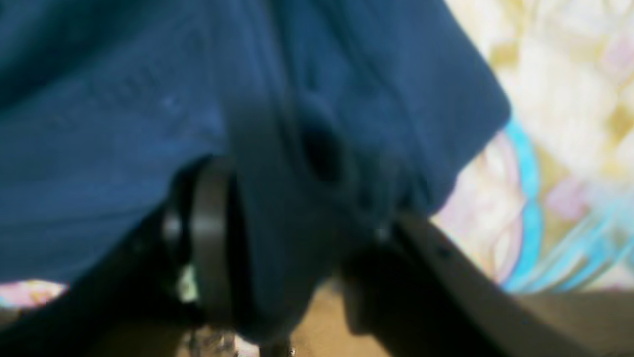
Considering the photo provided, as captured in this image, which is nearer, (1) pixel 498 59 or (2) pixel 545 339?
(2) pixel 545 339

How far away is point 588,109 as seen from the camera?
0.383 ft

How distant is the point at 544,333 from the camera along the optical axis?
0.200 ft

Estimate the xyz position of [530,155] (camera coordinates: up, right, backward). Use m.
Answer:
(0.006, 0.060, -0.120)

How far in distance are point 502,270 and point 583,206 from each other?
28 mm

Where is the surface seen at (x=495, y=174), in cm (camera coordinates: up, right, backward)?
(0.1, 5.1, -12.2)

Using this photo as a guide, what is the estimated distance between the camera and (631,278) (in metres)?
0.119

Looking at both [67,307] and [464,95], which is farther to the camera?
[464,95]

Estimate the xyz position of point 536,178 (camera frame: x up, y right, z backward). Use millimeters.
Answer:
(0, 61, -121)

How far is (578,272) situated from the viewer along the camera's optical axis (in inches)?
4.76

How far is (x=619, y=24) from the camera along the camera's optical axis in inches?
4.45

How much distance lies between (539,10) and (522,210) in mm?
54

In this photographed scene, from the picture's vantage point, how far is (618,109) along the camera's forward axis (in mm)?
115

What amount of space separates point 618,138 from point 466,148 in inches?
1.58

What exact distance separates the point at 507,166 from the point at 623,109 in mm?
31

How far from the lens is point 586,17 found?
4.50 inches

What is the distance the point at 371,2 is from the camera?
0.111 metres

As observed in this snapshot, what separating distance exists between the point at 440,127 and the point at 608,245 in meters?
0.059

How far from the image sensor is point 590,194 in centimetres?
11.9

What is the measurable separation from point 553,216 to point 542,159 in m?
0.017

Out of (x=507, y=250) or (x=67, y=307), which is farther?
(x=507, y=250)
